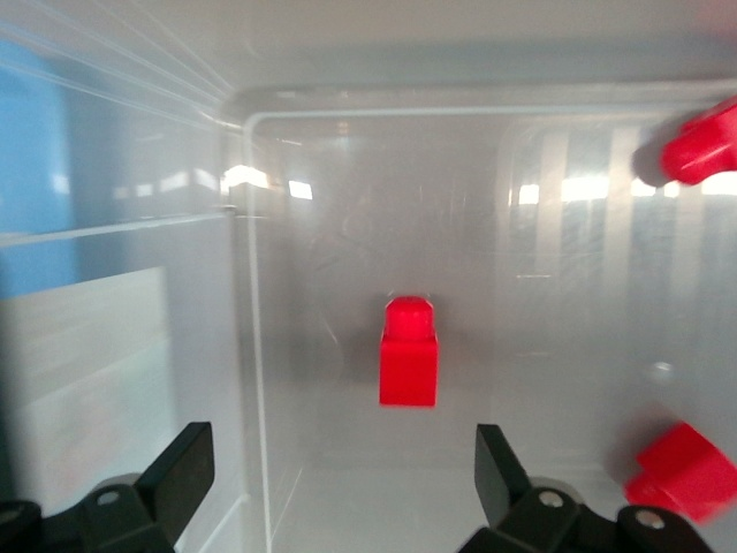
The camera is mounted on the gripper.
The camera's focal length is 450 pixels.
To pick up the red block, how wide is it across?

31mm

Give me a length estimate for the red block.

61mm

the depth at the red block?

233mm

